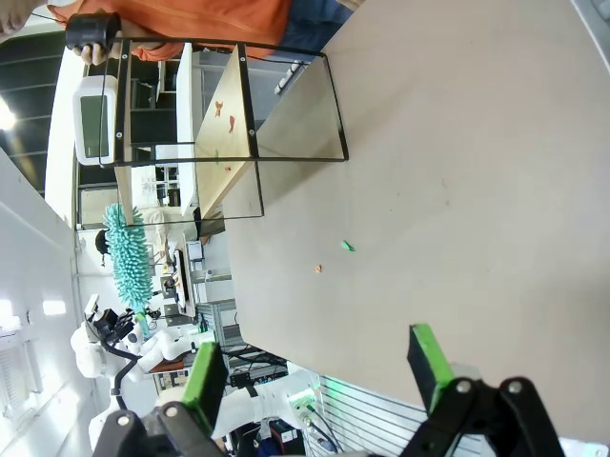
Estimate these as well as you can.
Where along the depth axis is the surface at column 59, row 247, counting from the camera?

approx. 413.3 centimeters

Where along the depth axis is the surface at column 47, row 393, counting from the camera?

approx. 268.9 centimeters

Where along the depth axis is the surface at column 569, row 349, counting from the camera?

approx. 23.3 centimeters

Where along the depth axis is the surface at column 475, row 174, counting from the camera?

approx. 32.5 centimeters

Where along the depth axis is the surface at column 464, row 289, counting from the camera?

approx. 34.9 centimeters

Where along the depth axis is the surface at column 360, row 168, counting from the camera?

approx. 50.2 centimeters

